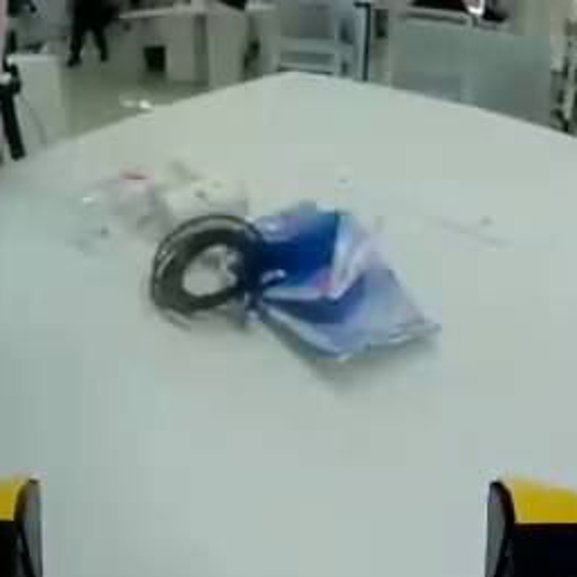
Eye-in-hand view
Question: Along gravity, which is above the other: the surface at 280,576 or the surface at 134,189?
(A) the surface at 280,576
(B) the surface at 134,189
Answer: (B)

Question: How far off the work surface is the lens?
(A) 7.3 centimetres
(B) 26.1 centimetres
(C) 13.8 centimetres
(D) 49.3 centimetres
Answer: (B)

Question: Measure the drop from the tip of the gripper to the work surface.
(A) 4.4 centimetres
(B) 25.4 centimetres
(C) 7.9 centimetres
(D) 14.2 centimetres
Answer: (D)

